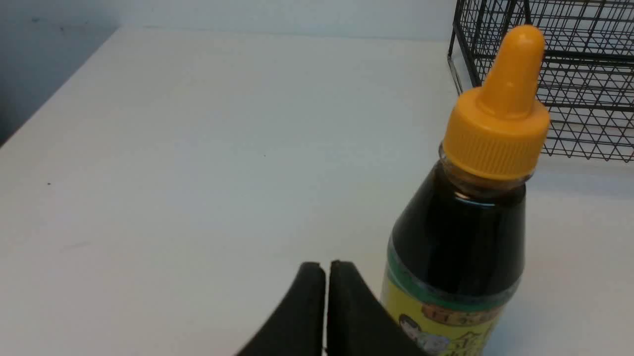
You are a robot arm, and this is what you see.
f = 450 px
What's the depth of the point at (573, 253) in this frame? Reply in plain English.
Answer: Along the camera's viewing axis, the point at (573, 253) is 12.1 in out.
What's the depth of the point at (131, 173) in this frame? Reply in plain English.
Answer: Along the camera's viewing axis, the point at (131, 173) is 13.9 in out.
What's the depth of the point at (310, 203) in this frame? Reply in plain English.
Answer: Along the camera's viewing axis, the point at (310, 203) is 13.2 in out.
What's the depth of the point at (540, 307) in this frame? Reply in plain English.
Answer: Along the camera's viewing axis, the point at (540, 307) is 10.8 in out.
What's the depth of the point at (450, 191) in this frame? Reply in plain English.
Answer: Along the camera's viewing axis, the point at (450, 191) is 5.9 in out.
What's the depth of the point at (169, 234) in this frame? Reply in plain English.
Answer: Along the camera's viewing axis, the point at (169, 234) is 12.1 in out.
